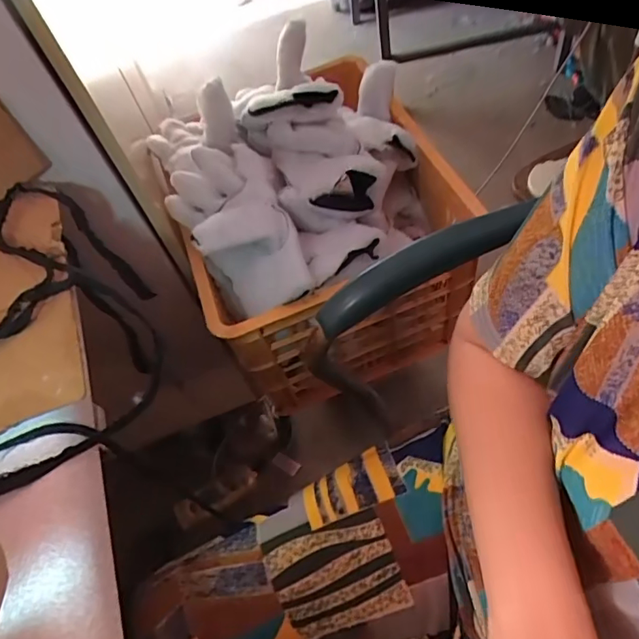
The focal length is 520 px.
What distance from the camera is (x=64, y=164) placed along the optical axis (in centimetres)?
52.1

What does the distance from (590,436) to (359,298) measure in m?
0.224

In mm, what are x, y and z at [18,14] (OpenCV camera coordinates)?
(-238, -242, 411)

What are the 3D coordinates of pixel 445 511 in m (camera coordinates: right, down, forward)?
(0.104, 0.158, 0.426)

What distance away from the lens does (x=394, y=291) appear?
461mm

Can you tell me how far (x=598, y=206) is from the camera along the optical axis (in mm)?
242

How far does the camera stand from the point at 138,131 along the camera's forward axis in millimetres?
862

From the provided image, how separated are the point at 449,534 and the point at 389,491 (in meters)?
0.064

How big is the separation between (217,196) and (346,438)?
1.971 feet

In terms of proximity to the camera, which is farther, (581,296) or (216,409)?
(216,409)

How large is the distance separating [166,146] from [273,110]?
0.208 metres

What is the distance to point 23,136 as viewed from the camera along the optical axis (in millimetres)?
468

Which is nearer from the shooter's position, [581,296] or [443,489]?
[581,296]

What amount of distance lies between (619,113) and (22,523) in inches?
15.43

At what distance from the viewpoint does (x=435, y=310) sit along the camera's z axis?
2.514 ft

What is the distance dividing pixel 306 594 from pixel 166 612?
4.64 inches

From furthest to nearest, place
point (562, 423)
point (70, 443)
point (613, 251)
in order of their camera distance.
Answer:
point (70, 443), point (562, 423), point (613, 251)

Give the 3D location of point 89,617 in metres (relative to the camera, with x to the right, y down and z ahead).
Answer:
(-0.133, 0.173, 0.300)

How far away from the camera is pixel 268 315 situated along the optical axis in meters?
0.622

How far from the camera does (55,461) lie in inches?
13.51

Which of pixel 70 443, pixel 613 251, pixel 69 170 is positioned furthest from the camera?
pixel 69 170

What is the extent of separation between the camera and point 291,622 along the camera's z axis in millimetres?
433

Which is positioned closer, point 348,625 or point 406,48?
point 348,625
